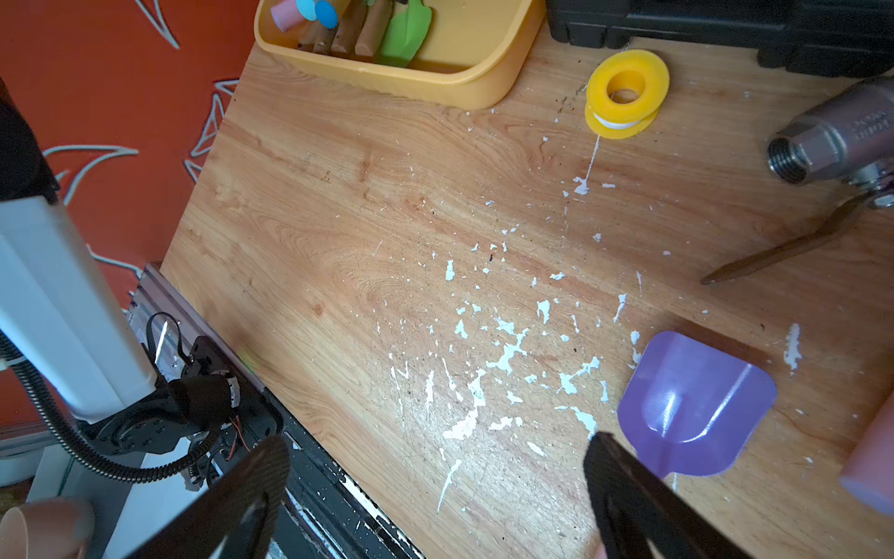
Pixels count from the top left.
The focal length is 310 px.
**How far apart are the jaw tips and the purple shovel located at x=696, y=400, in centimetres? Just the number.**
22.4

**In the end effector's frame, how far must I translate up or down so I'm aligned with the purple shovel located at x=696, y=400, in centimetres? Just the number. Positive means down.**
8.6

